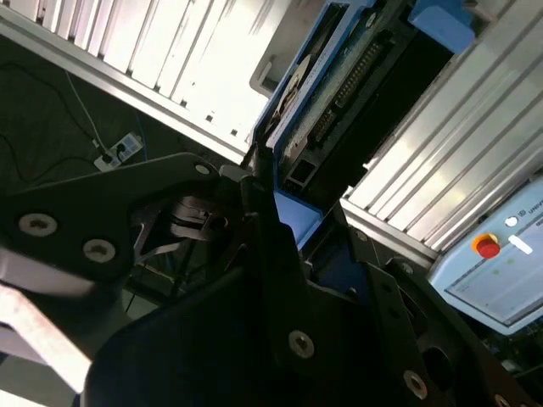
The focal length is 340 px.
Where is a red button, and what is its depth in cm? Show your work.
Location: (487, 248)
Edge pixels: (480, 241), (495, 256)
Apparent size = √((495 - 480)² + (256 - 241)²) = 21 px
Actual size ≈ 3.1 cm
Depth = focal length · actual size / apparent size = 340 · 3.1 / 21 = 50.2 cm
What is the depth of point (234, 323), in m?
0.070
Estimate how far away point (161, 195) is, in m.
0.090
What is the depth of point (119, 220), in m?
0.074
